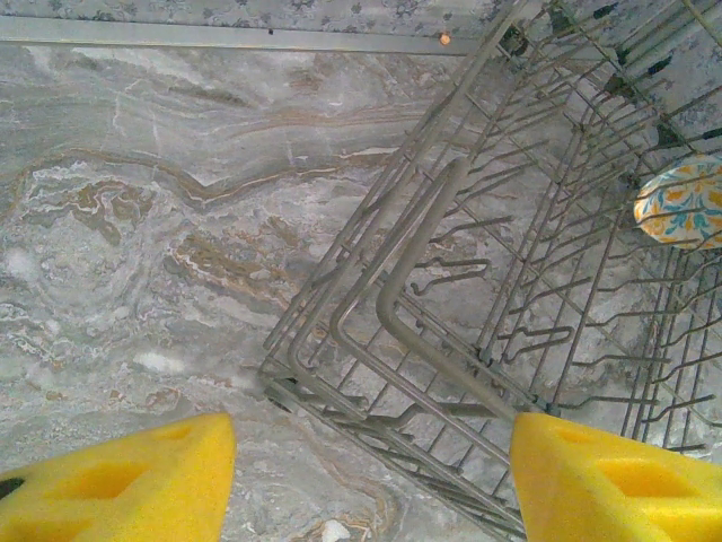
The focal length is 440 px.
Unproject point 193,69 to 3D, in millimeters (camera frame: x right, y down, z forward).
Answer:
(-147, -172, 373)

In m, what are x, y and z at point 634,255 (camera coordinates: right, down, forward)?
(0.333, -0.020, 0.546)

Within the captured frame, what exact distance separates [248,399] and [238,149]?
203 millimetres

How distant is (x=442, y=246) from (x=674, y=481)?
372 mm

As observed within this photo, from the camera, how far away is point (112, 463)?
0.230 ft

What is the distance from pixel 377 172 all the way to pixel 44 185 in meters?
0.265

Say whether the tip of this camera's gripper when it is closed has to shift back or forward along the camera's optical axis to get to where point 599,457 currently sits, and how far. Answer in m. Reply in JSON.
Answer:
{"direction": "back", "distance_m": 0.024}

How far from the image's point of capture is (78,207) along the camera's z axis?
313 millimetres

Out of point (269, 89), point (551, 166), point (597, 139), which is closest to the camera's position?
point (269, 89)

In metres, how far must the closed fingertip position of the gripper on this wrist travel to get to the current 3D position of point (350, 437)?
0.219

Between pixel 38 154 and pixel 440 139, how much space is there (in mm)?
351

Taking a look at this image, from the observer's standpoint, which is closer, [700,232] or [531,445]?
[531,445]

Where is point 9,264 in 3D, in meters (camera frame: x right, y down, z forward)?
(-0.235, -0.005, 0.288)

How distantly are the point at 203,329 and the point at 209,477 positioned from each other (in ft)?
0.861

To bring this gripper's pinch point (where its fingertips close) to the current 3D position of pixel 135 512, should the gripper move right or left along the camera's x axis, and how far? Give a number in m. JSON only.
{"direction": "left", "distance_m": 0.031}

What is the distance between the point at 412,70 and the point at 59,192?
1.152ft

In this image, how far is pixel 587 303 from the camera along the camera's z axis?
0.492 m

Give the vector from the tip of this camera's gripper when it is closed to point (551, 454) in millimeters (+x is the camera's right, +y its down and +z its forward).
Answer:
(30, -4, -19)

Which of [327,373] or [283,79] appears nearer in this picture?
[327,373]

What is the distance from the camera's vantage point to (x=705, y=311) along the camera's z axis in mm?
579

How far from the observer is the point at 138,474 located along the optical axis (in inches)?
2.67

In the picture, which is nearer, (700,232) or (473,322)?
(473,322)

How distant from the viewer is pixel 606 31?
629 mm

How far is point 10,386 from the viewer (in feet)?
0.895

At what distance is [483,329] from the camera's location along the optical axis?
42.0 cm

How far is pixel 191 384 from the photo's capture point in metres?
0.314

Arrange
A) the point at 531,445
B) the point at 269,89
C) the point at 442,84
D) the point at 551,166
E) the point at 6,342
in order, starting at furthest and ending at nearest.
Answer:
the point at 551,166, the point at 442,84, the point at 269,89, the point at 6,342, the point at 531,445
